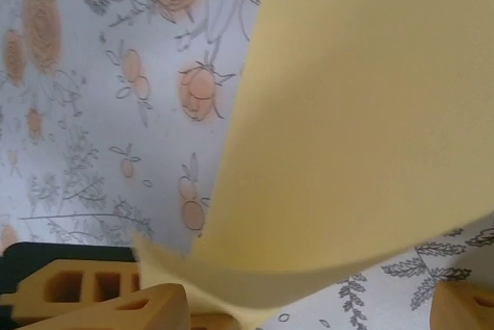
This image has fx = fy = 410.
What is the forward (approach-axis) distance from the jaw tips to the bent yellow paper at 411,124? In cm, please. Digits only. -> 1.5
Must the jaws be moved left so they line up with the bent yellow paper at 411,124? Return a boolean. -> false
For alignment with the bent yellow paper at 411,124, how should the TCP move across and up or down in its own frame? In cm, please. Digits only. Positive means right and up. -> 2.2, 3.8
